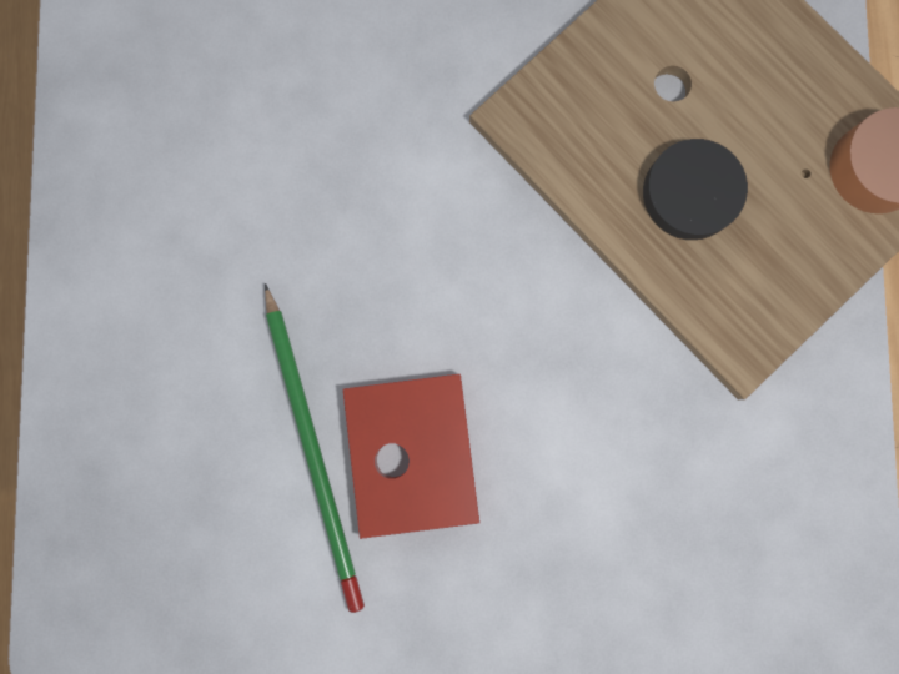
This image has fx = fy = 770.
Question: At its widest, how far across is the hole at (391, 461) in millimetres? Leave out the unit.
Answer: 15

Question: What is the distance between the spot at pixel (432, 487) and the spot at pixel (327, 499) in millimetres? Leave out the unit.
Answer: 45

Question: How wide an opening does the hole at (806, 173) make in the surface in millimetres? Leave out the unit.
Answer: 4

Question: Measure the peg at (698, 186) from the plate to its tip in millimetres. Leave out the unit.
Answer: 11

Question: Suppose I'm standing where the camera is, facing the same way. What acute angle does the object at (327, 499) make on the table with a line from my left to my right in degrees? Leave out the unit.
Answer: 73

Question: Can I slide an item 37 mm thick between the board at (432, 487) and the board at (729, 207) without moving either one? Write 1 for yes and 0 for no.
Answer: 1

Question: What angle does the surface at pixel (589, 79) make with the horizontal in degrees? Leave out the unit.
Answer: 0

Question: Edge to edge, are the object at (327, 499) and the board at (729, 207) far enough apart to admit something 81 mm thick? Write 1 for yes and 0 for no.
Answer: 1

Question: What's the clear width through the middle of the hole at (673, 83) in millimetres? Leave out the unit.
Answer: 16

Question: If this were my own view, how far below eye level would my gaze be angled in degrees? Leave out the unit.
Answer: 84

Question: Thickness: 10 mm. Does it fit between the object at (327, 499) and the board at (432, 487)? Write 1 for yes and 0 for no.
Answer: 0

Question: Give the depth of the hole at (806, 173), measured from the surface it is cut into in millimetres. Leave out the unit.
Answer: 4

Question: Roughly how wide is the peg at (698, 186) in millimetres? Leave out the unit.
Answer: 42

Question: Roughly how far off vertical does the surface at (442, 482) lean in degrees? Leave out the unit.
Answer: 90

